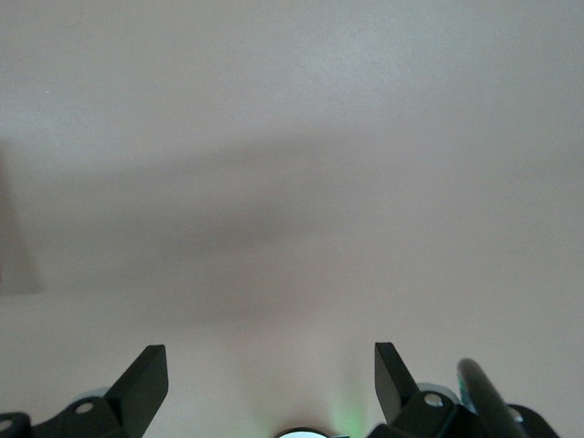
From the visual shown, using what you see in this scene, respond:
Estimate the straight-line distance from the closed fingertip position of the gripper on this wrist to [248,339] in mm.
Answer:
476

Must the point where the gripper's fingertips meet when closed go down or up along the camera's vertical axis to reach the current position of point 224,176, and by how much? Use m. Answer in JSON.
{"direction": "up", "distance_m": 0.124}

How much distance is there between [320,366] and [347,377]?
53mm

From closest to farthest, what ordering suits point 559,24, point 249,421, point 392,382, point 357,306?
point 392,382 → point 559,24 → point 357,306 → point 249,421

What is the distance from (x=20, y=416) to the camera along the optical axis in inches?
3.93

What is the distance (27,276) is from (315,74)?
0.569 meters

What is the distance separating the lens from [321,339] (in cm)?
60.5

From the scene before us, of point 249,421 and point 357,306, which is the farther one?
point 249,421

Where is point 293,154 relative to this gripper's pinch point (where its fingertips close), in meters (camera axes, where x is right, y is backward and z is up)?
(0.009, -0.342, 0.154)

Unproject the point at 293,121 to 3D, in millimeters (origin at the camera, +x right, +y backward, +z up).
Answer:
(-1, -491, 137)

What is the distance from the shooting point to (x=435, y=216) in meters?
0.527

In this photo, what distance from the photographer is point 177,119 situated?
49.6 cm

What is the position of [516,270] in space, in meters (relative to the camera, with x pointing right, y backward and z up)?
(0.348, -0.549, -0.079)

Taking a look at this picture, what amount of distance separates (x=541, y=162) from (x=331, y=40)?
13.39 inches

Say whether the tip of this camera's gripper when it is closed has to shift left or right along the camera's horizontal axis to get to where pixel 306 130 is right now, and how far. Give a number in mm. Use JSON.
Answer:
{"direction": "right", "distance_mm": 27}

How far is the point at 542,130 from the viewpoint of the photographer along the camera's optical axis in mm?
481

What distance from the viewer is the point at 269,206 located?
0.532 m

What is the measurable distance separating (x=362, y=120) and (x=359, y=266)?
0.730ft

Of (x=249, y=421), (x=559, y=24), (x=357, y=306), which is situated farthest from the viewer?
(x=249, y=421)

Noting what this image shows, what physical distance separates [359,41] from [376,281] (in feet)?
1.152

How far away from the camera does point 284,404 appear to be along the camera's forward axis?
2.150 feet

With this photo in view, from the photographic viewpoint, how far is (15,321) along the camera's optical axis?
0.618 m

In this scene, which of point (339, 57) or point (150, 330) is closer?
point (339, 57)

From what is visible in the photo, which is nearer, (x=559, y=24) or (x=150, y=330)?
(x=559, y=24)

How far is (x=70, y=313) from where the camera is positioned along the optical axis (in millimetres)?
608

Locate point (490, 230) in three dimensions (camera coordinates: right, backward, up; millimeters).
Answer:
(296, -530, -15)
